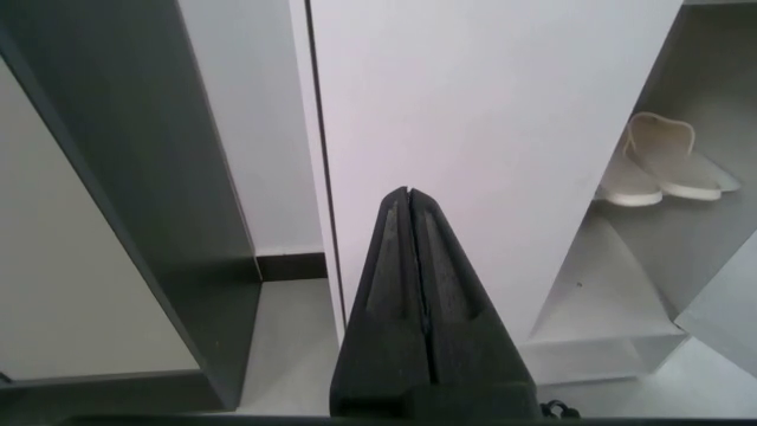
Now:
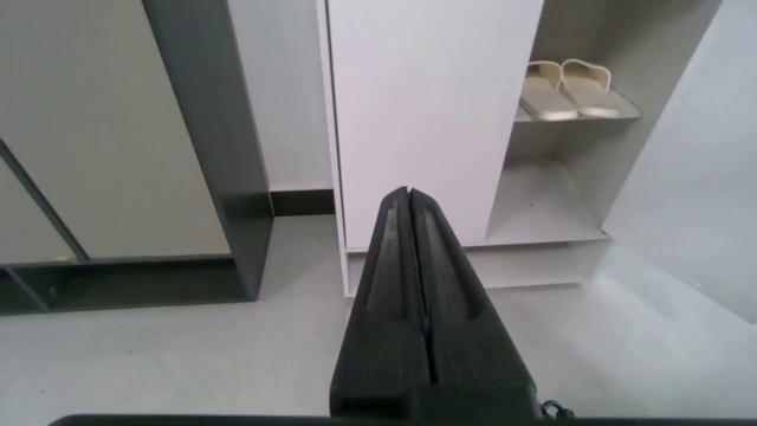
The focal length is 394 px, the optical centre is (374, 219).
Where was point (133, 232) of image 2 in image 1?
[66, 352]
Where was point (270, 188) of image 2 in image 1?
[256, 253]
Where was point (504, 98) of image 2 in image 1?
[573, 191]
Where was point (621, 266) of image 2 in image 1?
[688, 353]
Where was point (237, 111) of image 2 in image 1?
[206, 181]
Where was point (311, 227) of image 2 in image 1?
[307, 298]
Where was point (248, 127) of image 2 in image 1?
[225, 192]
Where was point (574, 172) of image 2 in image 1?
[629, 237]
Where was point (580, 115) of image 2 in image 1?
[665, 197]
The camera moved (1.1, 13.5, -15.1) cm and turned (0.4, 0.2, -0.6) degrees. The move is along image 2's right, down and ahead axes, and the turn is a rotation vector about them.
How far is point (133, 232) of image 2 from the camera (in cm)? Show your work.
Same point in image 1: (66, 352)
Lens distortion: small
Corrected for the turn = (66, 352) rotated by (-0.4, -0.2, 0.6) degrees = (62, 352)
Parallax in y = 352 − 232 = 120 px
Pixels from centre = 352 − 219 = 133 px
Depth = (focal length × move down − pixels from centre × move ahead) ÷ parallax = (394 × 13.5 − 133 × (-15.1)) ÷ 120 = (5319 − (-2008.3)) ÷ 120 = 7327.3 ÷ 120 = 61.1 cm
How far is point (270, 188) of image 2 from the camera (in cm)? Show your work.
Same point in image 1: (256, 253)
Lens distortion: small
Corrected for the turn = (256, 253) rotated by (-0.4, -0.2, 0.6) degrees = (254, 255)
Parallax in y = 255 − 188 = 67 px
Pixels from centre = 255 − 219 = 36 px
Depth = (focal length × move down − pixels from centre × move ahead) ÷ parallax = (394 × 13.5 − 36 × (-15.1)) ÷ 67 = (5319 − (-543.6)) ÷ 67 = 5862.6 ÷ 67 = 87.5 cm
